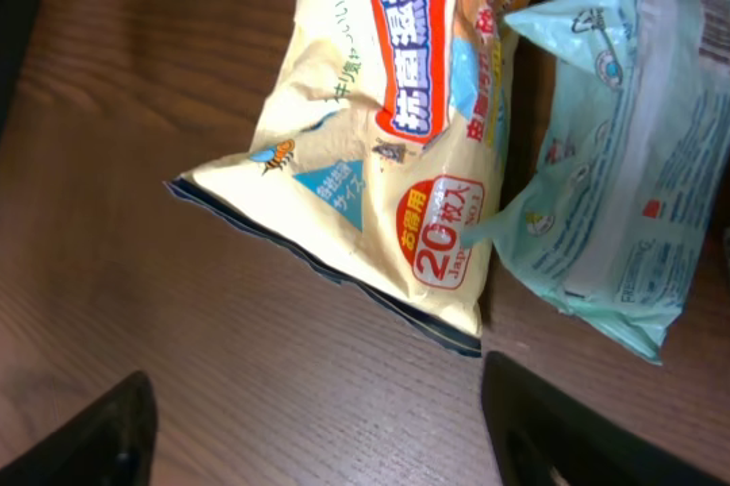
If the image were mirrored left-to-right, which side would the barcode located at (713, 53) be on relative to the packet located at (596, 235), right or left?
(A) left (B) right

(A)

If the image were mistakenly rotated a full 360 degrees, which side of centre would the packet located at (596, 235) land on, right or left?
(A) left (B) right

(B)

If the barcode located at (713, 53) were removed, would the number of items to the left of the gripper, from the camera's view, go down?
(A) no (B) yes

(A)

